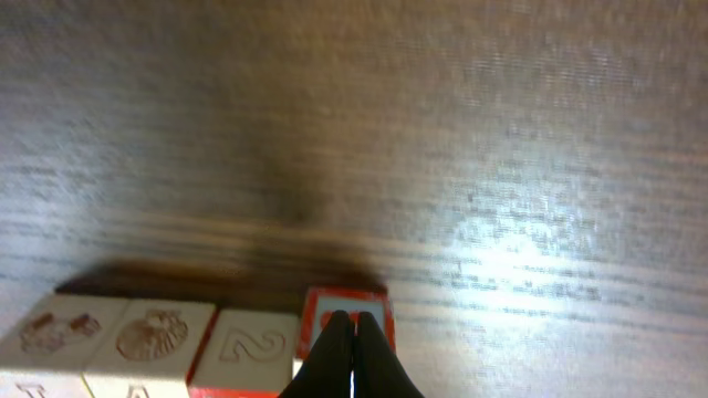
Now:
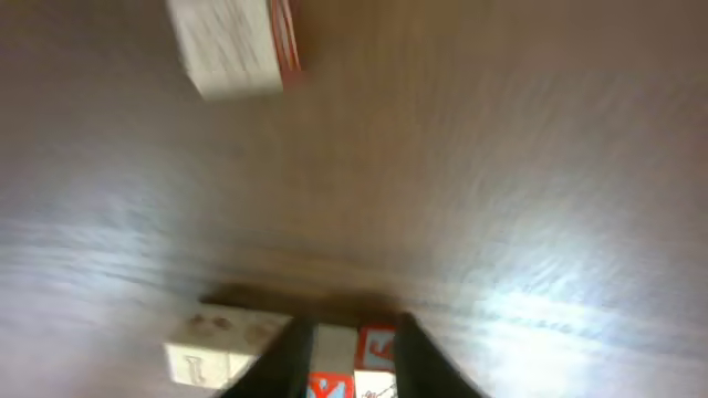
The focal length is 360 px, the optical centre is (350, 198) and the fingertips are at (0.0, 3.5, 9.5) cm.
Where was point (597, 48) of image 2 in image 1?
out of view
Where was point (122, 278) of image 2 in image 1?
out of view
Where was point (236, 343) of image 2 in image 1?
[99, 356]
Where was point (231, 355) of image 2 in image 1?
[89, 378]
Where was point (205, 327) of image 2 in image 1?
[54, 334]
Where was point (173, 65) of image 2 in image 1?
out of view
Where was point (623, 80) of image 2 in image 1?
out of view
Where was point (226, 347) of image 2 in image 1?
[80, 366]
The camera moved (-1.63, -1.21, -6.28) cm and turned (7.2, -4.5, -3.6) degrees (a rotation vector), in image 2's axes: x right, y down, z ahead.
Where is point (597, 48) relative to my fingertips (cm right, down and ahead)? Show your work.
Match in image 1: out of view, so can't triangulate
Estimated depth ≈ 12.6 cm
Right of the camera ≈ 8.8 cm
Down from the camera ≈ -5.3 cm
From the fingertips = (right, down, depth) - fingertips = (8.8, -5.3, 12.6) - (0.0, 3.5, 9.5) = (8.8, -8.8, 3.1) cm
If I closed now, would that point be between the fingertips? no
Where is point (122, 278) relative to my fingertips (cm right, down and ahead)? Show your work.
Match in image 1: out of view, so can't triangulate
Estimated depth ≈ 19.4 cm
Right of the camera ≈ -12.5 cm
Down from the camera ≈ 4.4 cm
From the fingertips = (right, down, depth) - fingertips = (-12.5, 4.4, 19.4) - (0.0, 3.5, 9.5) = (-12.5, 0.9, 9.9) cm
If I closed now, would that point be between the fingertips? no
